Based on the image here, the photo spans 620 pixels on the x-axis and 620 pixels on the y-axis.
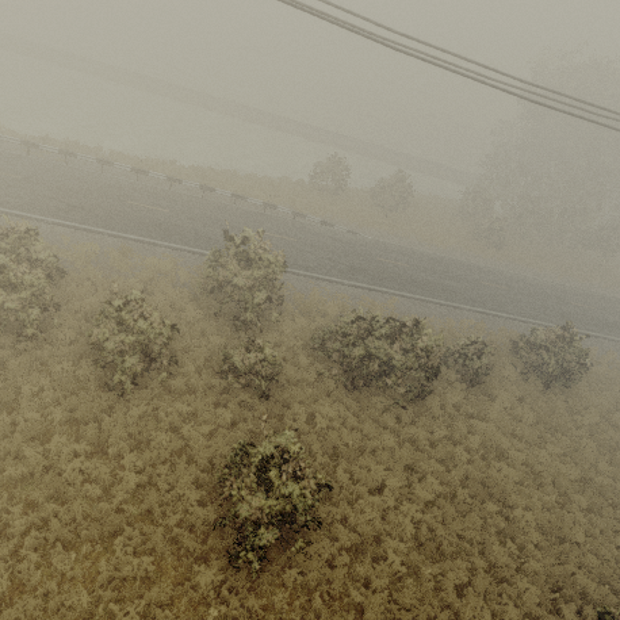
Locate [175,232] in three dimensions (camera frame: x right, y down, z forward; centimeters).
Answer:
(-696, -396, 2209)

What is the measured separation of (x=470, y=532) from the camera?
12.5 m

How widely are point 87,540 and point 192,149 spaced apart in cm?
3408

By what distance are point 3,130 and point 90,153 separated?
4.84 m

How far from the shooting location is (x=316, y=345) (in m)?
17.1

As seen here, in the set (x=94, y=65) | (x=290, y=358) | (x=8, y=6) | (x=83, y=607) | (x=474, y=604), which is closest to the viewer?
(x=83, y=607)

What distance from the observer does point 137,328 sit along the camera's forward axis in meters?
12.5

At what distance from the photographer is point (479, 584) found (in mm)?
11159

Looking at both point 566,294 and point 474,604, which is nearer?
point 474,604

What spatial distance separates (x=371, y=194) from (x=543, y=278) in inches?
598

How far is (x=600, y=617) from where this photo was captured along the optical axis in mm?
11251

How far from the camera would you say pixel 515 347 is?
72.0 feet

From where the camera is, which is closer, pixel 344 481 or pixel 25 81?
pixel 344 481

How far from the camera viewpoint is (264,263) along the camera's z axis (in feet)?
54.3

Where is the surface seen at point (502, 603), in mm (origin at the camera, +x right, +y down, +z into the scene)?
(4866, 7450, 10927)

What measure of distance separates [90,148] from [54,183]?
726cm

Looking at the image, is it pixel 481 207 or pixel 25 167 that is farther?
pixel 481 207

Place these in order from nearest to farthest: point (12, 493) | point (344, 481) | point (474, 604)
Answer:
point (12, 493) → point (474, 604) → point (344, 481)

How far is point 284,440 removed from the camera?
999 centimetres

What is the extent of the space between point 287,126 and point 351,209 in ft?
82.5

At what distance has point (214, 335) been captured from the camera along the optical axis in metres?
16.7
